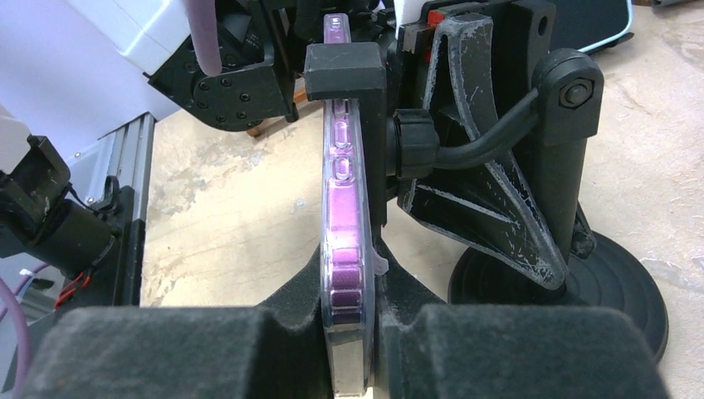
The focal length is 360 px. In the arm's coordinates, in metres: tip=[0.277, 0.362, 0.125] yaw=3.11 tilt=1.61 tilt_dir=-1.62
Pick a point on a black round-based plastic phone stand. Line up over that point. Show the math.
Black round-based plastic phone stand: at (609, 282)
Going straight down, the gripper lands at: (418, 341)
Error right in the image ≈ 0.115 m
Error up in the image ≈ 0.012 m
Image right, in the arm's axes = (cos(yaw), sin(yaw)) = (cos(3.11), sin(3.11)) = (-1.000, 0.032)
Image up, in the arm's axes = (-sin(yaw), cos(yaw)) = (-0.032, -1.000)
Move = error right × image right + error up × image up = 0.115 × (-1.000, 0.032) + 0.012 × (-0.032, -1.000) = (-0.115, -0.008) m
Goal = tip + move = (0.277, 0.362) + (-0.115, -0.008) = (0.162, 0.354) m
Distance to move = √((-0.115)² + (-0.008)²) = 0.115 m
Already lined up (within 0.02 m)? 0.115 ≥ 0.02, so no
